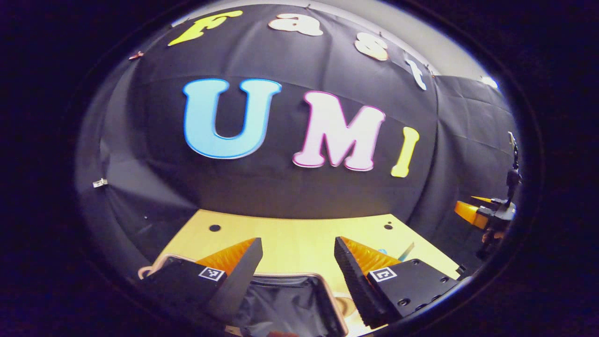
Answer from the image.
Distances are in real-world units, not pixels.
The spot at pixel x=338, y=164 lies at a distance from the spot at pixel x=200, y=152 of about 21.0 in.
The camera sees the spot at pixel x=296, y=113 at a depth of 18.8 in.
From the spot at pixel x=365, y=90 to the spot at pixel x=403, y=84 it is 11.2 in.
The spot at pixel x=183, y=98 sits 14.8 in from the camera.
